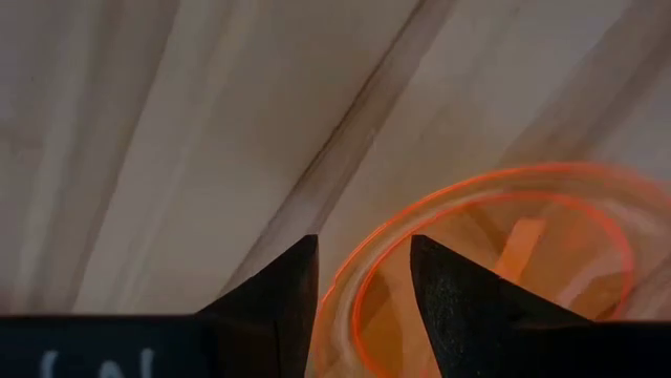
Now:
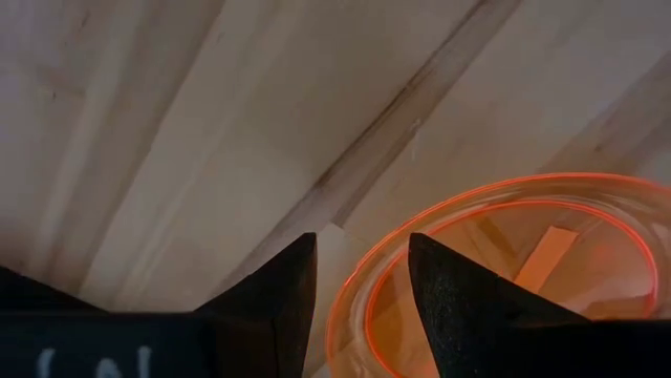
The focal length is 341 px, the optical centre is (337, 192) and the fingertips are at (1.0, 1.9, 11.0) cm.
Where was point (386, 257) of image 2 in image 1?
[364, 263]
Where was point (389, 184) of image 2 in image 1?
[359, 187]
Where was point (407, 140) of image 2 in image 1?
[367, 145]
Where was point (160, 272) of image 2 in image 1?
[147, 298]
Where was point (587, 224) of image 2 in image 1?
[554, 210]
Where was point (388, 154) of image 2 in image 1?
[353, 160]
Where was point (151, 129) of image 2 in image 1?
[117, 162]
